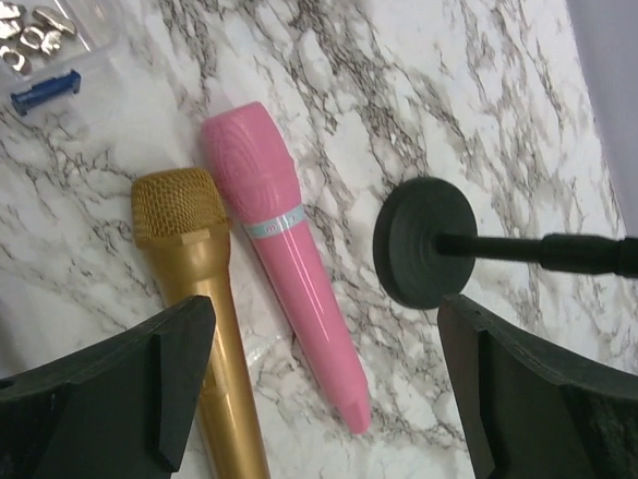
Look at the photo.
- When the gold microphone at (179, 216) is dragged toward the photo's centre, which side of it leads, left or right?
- right
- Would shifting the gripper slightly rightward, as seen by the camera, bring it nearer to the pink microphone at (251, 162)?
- no
